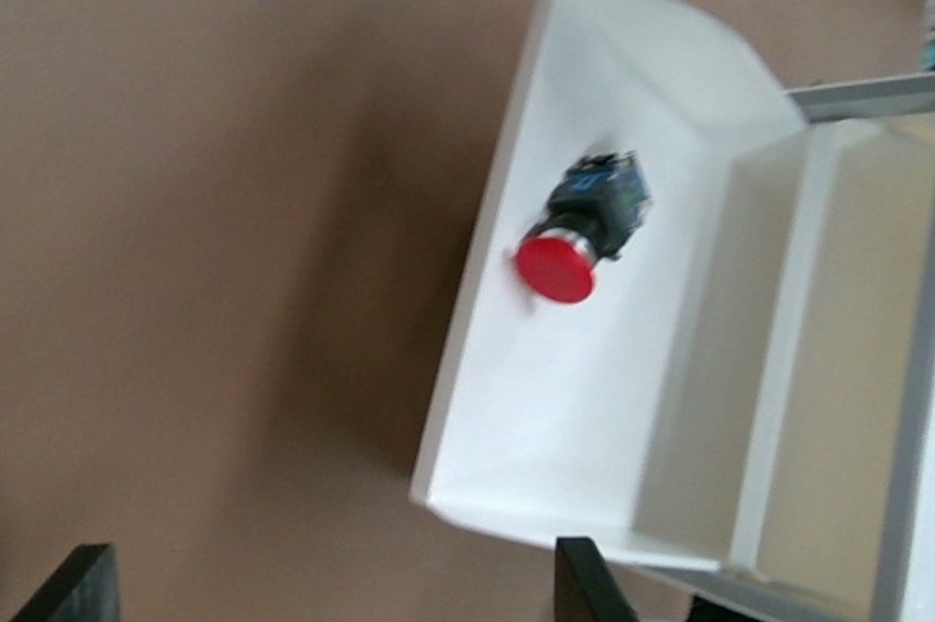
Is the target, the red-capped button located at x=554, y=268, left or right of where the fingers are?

right

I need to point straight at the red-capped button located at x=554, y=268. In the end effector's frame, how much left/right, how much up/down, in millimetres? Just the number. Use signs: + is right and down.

(85, -52)

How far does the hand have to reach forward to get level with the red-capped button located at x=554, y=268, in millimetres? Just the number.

172

